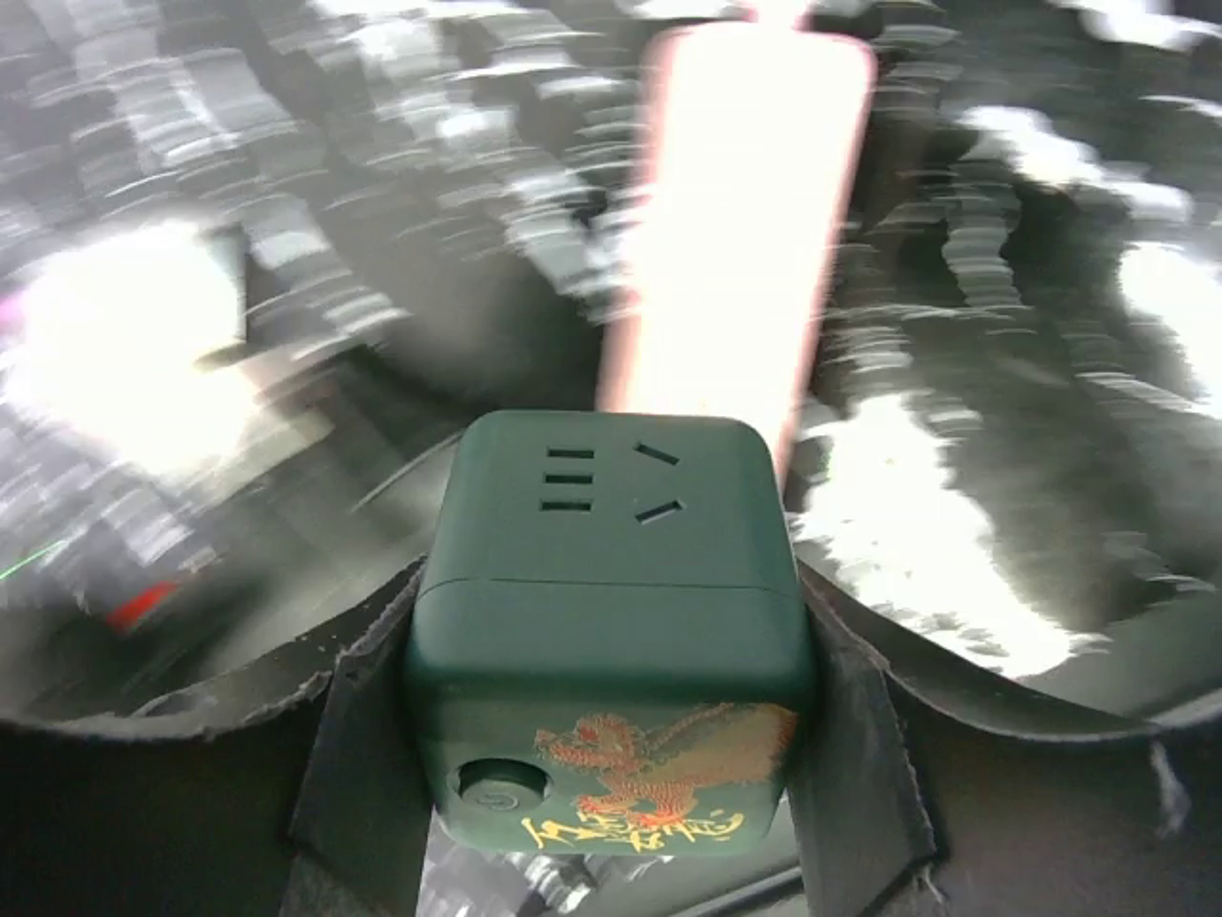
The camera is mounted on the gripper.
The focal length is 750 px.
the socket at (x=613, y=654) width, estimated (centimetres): 5.2
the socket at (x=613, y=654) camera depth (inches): 3.7
